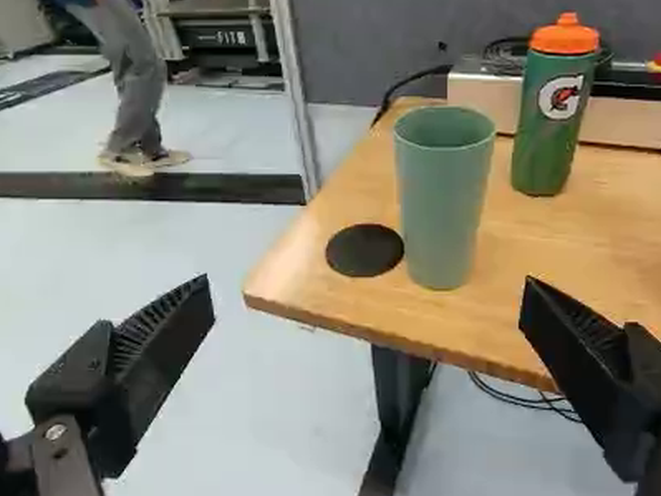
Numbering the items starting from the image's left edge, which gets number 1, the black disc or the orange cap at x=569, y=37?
The black disc.
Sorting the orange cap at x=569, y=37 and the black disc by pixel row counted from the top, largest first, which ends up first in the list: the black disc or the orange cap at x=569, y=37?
The black disc.
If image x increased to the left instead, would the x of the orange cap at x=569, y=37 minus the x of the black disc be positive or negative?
Negative.
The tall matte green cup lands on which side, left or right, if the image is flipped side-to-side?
Left.
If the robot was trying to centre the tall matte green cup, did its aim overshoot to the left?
Yes.
